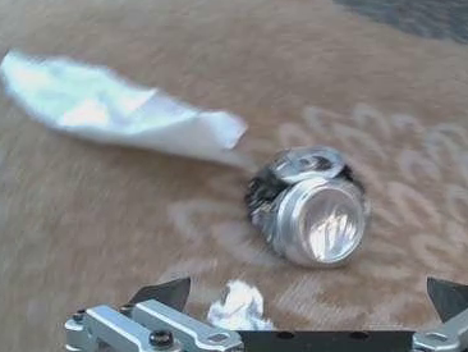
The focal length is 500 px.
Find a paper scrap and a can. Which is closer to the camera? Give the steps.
Paper scrap: at (119, 109), depth ≈ 39.7 cm
Can: at (311, 214), depth ≈ 31.4 cm
Comparison: 31.4 < 39.7
Closer to the camera: can
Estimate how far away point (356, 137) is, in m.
0.467
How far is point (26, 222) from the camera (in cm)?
30.6
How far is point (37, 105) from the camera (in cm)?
37.5
